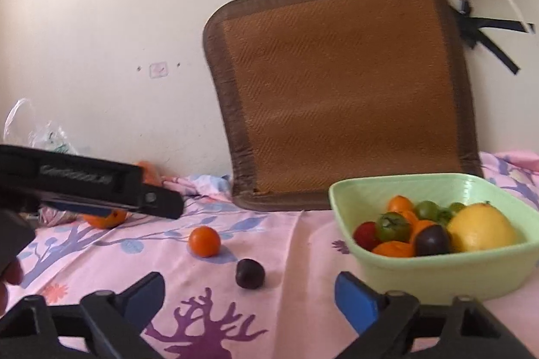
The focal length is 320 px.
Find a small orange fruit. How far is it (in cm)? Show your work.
Position in the image: (204, 240)
Edges: (188, 241), (220, 241)
Apparent size = 220 - 188 = 32 px
Real size ~ 3.2 cm
Distance from the camera = focal length * real size / apparent size = 320 * 3.2 / 32 = 32.0 cm
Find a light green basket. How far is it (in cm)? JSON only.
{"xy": [481, 274], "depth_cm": 16.3}
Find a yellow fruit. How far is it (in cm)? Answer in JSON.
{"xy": [479, 226], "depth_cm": 18.2}
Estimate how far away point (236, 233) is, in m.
0.356
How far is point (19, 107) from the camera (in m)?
0.425
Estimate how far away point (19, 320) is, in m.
0.069
